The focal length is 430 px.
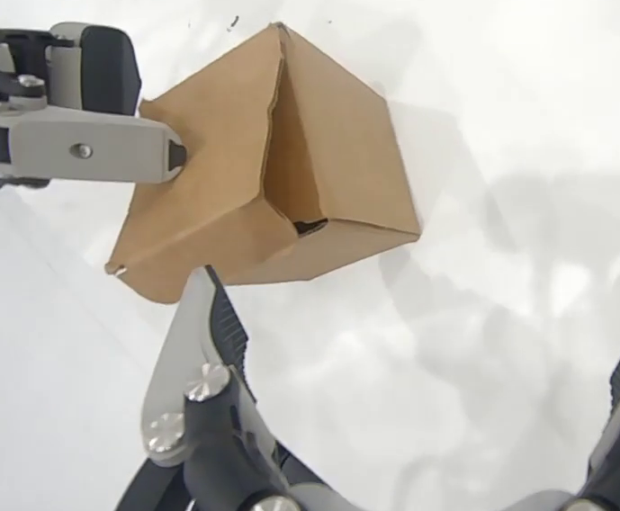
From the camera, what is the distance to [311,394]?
0.821 ft

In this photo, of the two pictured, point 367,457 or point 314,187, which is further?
point 367,457

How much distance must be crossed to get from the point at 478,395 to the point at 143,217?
6.34 inches

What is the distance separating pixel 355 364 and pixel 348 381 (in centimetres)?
1.1

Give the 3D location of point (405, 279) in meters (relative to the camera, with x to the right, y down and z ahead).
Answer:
(0.049, 0.012, 0.216)

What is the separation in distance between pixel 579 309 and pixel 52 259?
412 mm

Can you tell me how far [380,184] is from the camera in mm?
188

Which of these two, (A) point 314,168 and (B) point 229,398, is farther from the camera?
(A) point 314,168

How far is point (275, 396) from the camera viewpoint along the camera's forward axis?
0.871 feet

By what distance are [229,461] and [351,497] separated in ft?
0.62

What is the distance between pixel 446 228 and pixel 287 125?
3.75 inches

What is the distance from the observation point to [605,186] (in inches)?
6.33

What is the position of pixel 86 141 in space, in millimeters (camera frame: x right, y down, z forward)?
(-71, -37, 154)

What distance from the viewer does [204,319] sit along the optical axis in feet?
0.34

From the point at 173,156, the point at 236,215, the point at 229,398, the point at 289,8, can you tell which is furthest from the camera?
the point at 289,8

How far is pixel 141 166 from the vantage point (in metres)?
0.16

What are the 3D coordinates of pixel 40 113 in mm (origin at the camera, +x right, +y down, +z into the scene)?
(-84, -45, 152)

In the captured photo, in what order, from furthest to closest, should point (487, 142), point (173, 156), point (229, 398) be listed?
point (487, 142), point (173, 156), point (229, 398)

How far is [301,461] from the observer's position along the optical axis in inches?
10.04

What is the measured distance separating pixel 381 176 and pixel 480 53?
81 mm

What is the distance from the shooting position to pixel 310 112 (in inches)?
6.24

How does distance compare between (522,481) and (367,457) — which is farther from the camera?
(367,457)

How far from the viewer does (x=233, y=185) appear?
0.480ft
